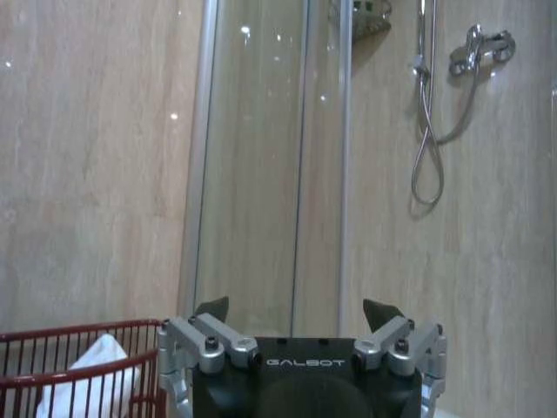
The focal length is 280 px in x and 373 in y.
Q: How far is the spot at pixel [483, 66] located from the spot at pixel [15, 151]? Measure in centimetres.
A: Approx. 85.6 cm
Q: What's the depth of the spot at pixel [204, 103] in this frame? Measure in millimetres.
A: Approx. 557 mm
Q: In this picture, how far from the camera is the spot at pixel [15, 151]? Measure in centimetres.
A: Approx. 41.3 cm
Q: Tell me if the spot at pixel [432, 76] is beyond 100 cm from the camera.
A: No
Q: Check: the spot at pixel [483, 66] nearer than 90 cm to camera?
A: Yes
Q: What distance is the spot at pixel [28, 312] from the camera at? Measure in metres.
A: Approx. 0.417 m
